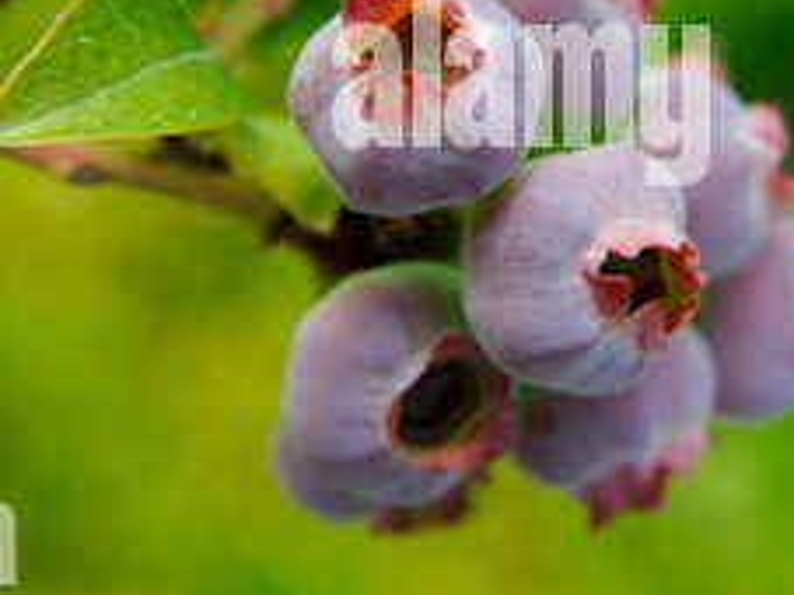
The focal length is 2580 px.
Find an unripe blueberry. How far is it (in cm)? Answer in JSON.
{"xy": [417, 96], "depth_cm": 13.4}
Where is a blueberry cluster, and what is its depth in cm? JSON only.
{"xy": [543, 250], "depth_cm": 14.2}
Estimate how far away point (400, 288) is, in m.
0.15
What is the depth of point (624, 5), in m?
0.16
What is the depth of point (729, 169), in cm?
15.5
